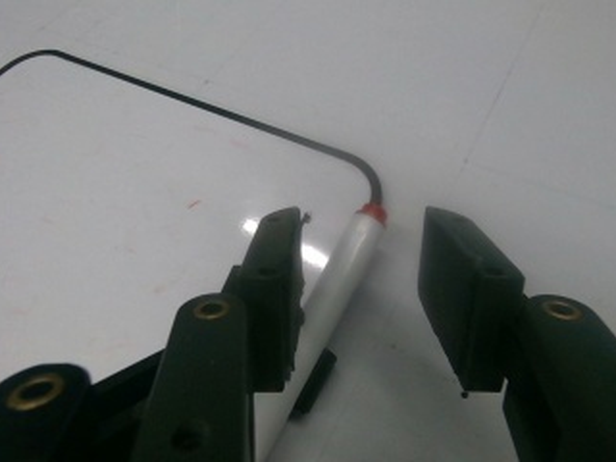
From the camera, how far is the spot at (131, 393), in cm?
=> 6.4
Taking depth into account, what's the distance between the spot at (568, 285) and the spot at (476, 401), in cm?
=> 4.6
How far would I have to move to get from the spot at (518, 355) to the spot at (462, 97) in a straight line, in cm?
=> 12.9
Tell me: the spot at (518, 355) or the spot at (462, 97), which is nearer the camera?
=> spot at (518, 355)
